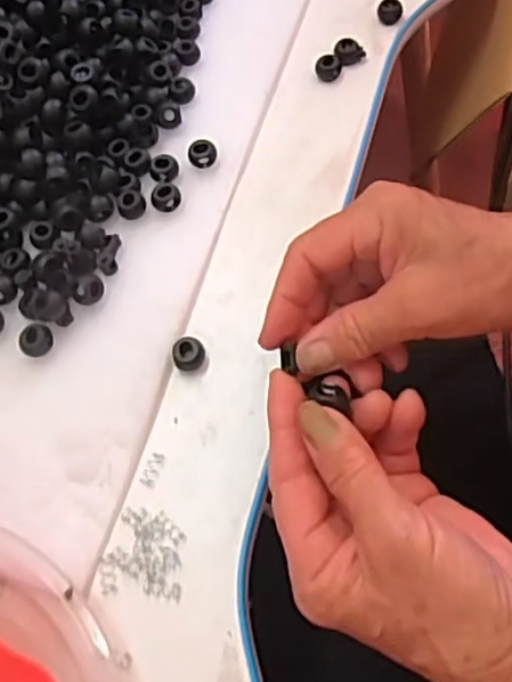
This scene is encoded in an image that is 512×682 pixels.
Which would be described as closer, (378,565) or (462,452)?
(378,565)

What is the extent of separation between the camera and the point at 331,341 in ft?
1.029

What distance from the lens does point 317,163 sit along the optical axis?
0.439 meters

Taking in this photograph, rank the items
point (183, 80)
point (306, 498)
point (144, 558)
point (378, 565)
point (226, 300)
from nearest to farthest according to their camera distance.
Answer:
point (378, 565)
point (306, 498)
point (144, 558)
point (226, 300)
point (183, 80)

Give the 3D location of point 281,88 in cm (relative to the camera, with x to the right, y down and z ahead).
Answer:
(1.7, -17.2, 45.9)

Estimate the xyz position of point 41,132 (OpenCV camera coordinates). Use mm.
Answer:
(-131, -128, 420)

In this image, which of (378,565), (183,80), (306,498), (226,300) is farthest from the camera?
(183,80)

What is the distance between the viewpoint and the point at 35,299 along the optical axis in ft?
1.292

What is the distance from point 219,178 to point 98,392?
148 mm

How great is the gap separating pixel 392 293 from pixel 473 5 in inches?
17.57

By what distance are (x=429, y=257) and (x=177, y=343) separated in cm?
15.2

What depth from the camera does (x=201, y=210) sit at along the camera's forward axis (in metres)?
0.427

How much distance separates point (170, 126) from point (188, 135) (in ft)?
0.047

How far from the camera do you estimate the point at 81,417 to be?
38.3cm

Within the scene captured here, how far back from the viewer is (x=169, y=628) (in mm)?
342

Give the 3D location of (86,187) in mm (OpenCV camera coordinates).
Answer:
(-102, -94, 417)

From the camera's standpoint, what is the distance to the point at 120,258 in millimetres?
414

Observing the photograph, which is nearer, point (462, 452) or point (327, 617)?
point (327, 617)

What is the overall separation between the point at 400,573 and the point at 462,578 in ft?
0.070

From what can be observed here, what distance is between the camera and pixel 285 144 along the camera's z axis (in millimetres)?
446

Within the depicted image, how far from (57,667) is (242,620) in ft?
0.272

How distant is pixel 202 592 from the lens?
348 mm
